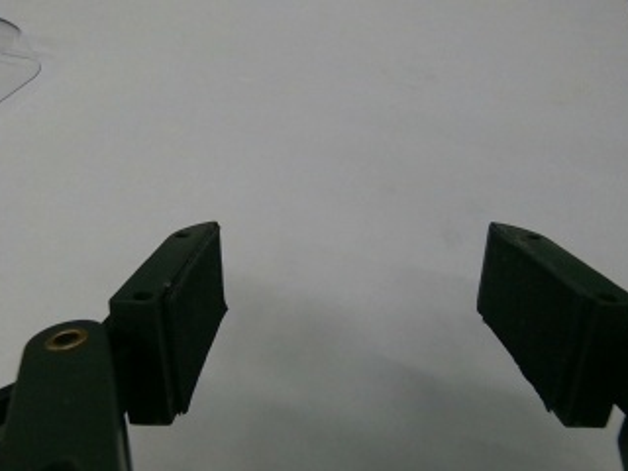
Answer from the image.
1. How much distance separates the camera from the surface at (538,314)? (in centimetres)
7.8 cm
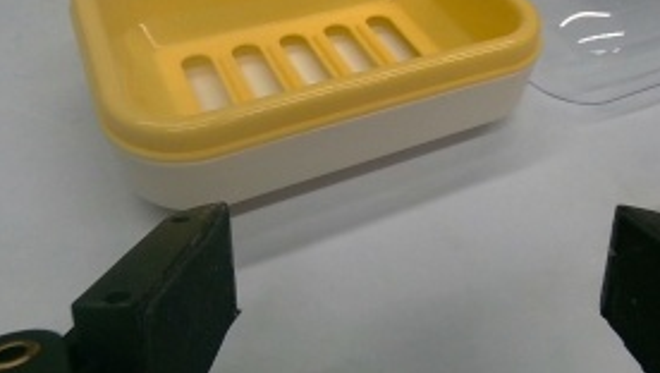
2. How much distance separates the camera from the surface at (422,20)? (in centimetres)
19.7 cm
